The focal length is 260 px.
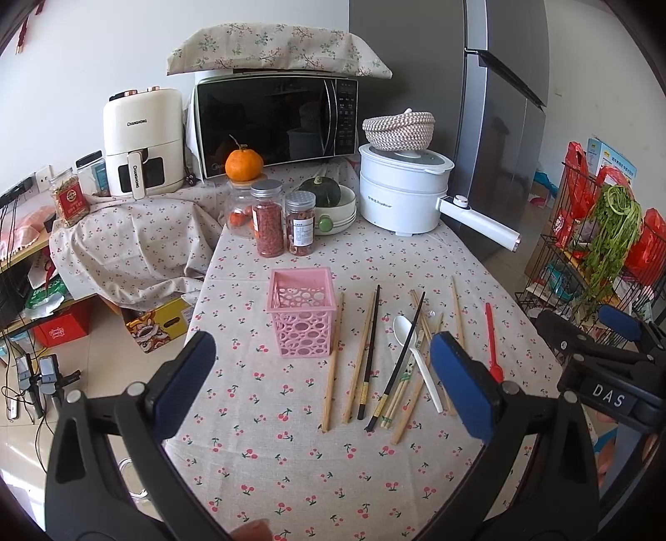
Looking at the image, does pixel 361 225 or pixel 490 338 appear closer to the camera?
pixel 490 338

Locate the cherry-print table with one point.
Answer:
(267, 469)

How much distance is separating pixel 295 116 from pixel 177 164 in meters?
0.339

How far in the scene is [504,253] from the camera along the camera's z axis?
1.080 metres

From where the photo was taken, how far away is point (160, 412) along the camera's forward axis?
0.194ft

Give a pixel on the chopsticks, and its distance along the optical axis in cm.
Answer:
(370, 353), 33.3 cm

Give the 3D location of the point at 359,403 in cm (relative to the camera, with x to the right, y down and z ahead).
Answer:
(4.6, 17.2, 27.4)

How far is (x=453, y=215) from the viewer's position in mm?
509

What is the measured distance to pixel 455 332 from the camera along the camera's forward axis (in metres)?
0.360

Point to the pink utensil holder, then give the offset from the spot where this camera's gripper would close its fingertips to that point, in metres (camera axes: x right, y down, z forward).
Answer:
[301,318], offset (-0.023, 0.030, 0.154)

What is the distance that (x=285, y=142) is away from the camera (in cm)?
62.4

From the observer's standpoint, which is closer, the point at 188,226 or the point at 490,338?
the point at 490,338

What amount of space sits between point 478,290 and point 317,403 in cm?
37.2

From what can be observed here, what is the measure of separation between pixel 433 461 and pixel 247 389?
0.243 m

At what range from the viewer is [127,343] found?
2.095 ft

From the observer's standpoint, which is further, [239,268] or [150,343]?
[150,343]

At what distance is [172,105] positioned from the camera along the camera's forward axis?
0.482 metres

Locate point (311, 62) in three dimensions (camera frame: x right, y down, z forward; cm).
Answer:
(-2.4, -49.9, 50.0)

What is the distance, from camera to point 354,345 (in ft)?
1.146

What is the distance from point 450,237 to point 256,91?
0.600 meters

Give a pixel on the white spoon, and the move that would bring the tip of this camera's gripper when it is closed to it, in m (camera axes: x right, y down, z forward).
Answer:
(409,346), offset (0.128, 0.088, 0.213)
